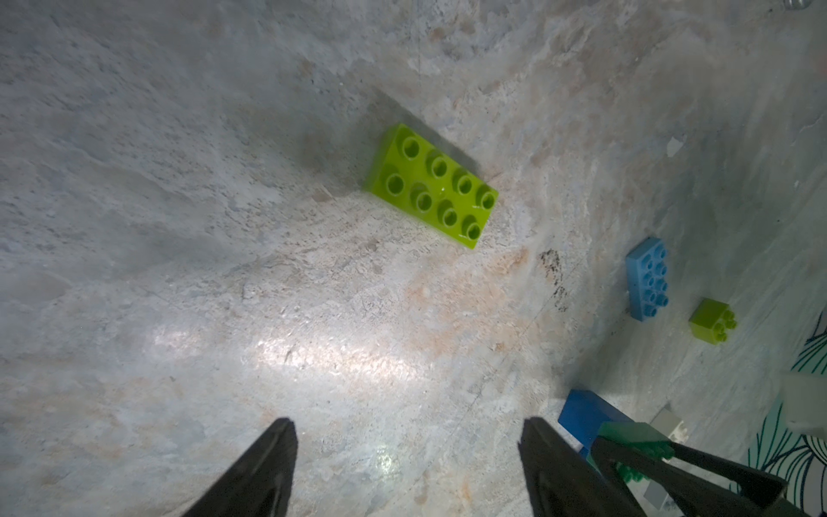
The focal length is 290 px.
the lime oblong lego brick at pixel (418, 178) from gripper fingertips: 9.7 cm
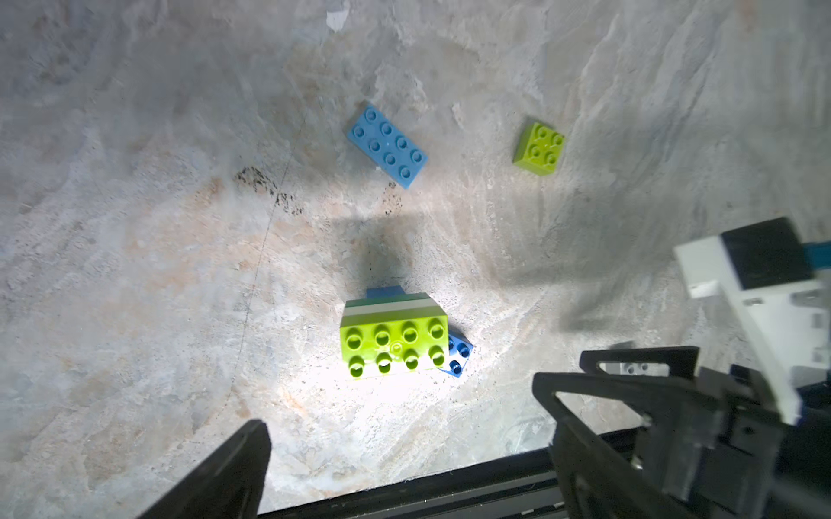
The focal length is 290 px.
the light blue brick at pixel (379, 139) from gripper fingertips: 21.0 cm
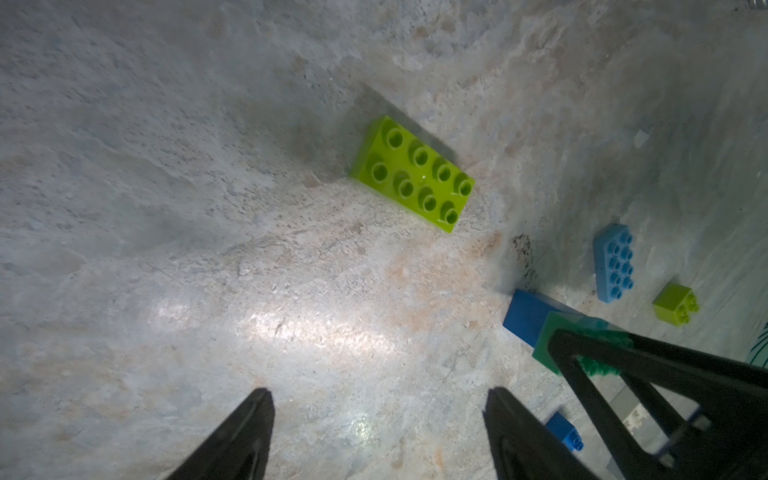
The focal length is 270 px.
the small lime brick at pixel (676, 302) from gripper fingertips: 37.8 cm
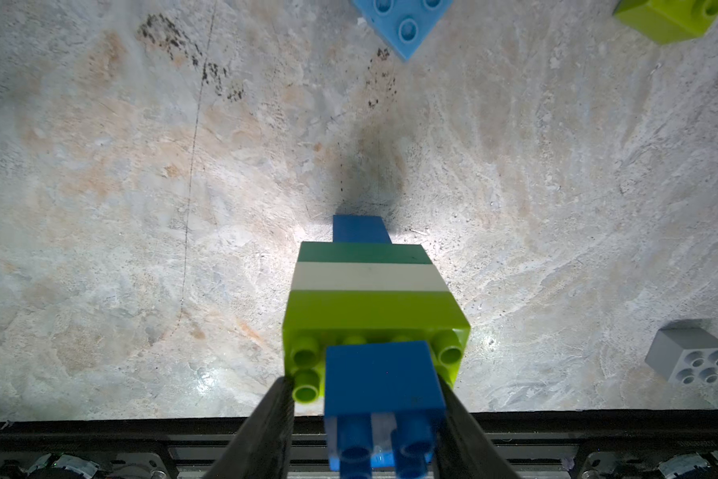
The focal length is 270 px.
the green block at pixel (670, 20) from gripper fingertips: 20.1 cm
